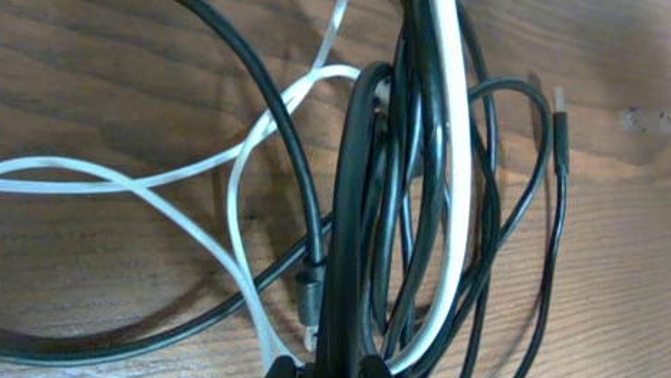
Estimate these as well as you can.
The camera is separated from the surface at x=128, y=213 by 14.4 cm.
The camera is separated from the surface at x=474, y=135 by 23.0 cm.
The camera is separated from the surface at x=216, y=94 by 16.3 cm.
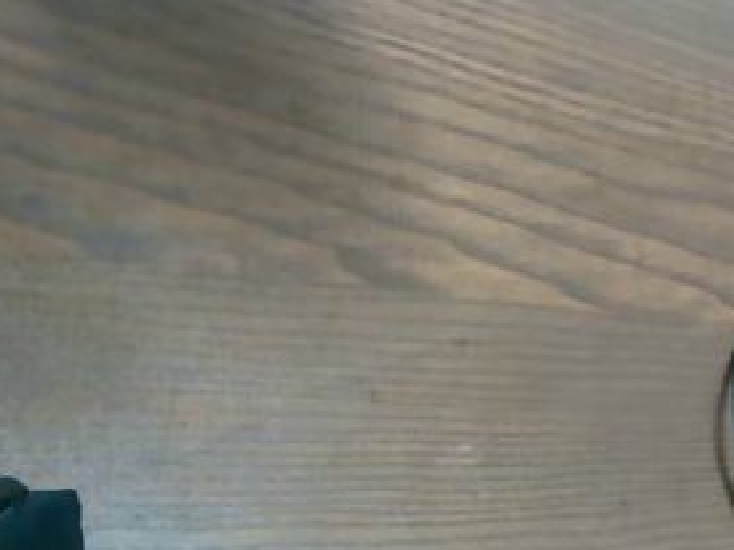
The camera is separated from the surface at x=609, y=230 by 34.4 cm.
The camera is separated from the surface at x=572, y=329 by 32.9 cm.
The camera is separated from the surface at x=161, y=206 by 26.9 cm.
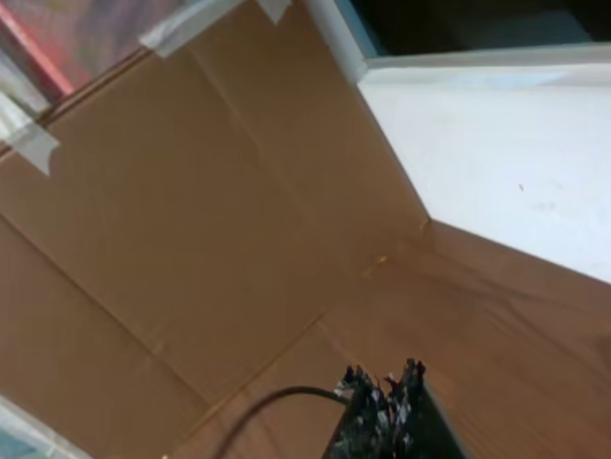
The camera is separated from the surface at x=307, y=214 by 105.8 cm.
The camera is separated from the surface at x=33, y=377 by 94.2 cm.
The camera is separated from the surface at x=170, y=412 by 104.6 cm.
